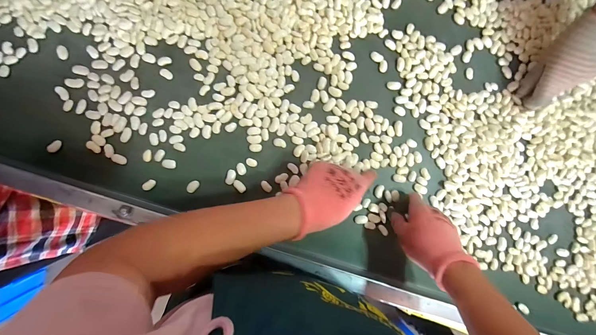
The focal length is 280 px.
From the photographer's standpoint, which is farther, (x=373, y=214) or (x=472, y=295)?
(x=373, y=214)

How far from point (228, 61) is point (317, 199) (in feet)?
0.90

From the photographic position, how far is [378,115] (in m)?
0.47

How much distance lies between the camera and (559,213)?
1.626 ft

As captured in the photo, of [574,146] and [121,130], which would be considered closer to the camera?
[121,130]

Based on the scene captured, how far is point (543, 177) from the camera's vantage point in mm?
494

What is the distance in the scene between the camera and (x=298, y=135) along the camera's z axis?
0.46 meters

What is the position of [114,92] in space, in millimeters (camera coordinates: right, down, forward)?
(-292, -120, 444)

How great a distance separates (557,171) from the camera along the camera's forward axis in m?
0.49

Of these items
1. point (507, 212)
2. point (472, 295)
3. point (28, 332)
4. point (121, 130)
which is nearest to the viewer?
point (28, 332)

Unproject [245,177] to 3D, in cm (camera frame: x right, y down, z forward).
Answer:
(-8.6, 1.7, 45.4)

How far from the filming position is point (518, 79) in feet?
1.63

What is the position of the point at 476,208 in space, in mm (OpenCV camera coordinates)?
(307, 70, 478)

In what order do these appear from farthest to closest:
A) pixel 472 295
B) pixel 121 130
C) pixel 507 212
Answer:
pixel 507 212 > pixel 121 130 > pixel 472 295

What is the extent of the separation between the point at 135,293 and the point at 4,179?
0.38 metres

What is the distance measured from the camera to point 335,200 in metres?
0.36

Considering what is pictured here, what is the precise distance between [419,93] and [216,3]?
369 mm

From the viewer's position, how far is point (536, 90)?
1.519 ft

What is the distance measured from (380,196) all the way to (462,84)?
0.806ft

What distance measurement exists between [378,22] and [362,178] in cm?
27.8

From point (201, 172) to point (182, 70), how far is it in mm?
171

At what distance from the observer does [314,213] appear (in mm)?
354

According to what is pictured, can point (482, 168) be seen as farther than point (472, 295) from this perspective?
Yes
